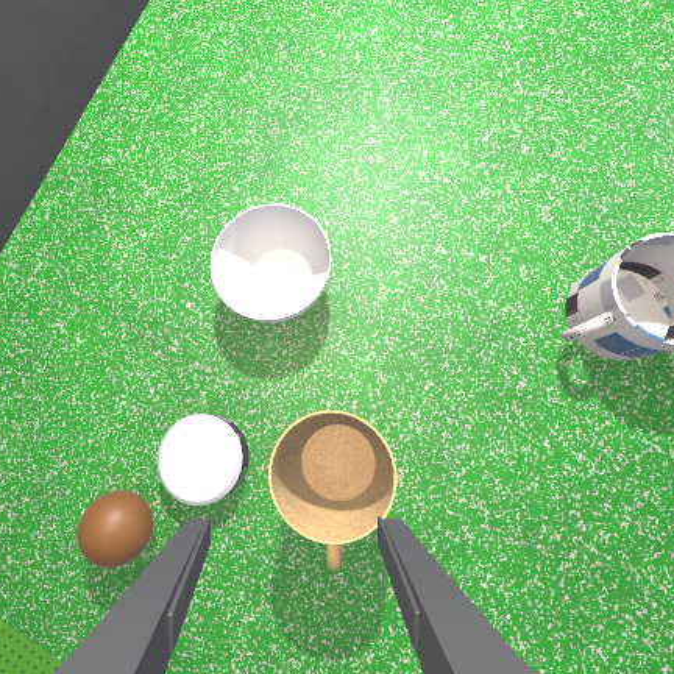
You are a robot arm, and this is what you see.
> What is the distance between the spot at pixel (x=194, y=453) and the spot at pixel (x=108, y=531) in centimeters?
10
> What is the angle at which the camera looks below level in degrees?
78
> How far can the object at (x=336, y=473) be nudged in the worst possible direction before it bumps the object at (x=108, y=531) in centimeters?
14
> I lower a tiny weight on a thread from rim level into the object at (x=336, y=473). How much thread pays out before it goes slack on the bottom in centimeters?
11
